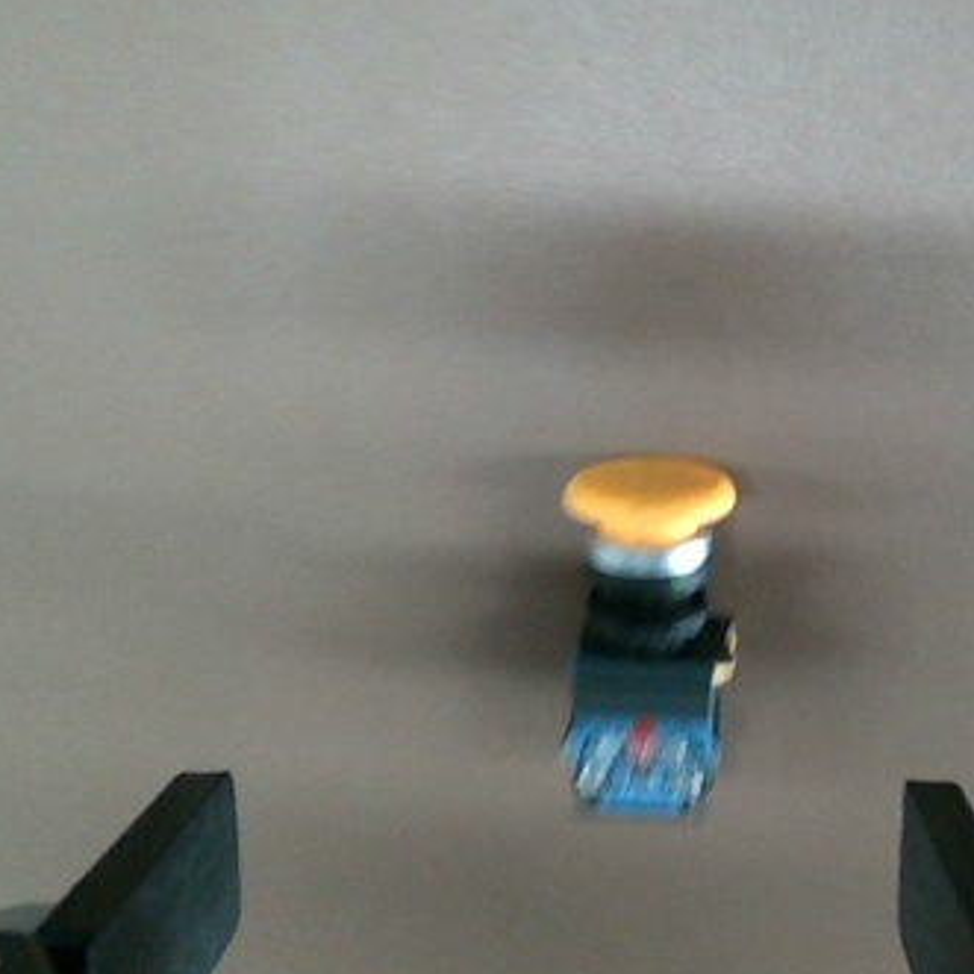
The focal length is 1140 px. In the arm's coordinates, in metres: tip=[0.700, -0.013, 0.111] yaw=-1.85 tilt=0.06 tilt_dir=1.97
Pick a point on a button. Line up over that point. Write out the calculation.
Button: at (648, 640)
Where the gripper would land: (623, 591)
Error right in the image ~ 0.006 m
Error up in the image ~ -0.011 m
Image right, in the arm's axes = (cos(yaw), sin(yaw)) = (cos(-1.85), sin(-1.85)) = (-0.276, -0.961)
Image up, in the arm's axes = (-sin(yaw), cos(yaw)) = (0.961, -0.276)
Move = error right * image right + error up * image up = 0.006 * (-0.276, -0.961) + (-0.011) * (0.961, -0.276) = (-0.012, -0.003) m
Target = tip + move = (0.700, -0.013) + (-0.012, -0.003) = (0.688, -0.016) m
Length of the move = sqrt((-0.012)**2 + (-0.003)**2) = 0.012 m
Lined up already (within 0.02 m)? 0.012 < 0.02, so yes
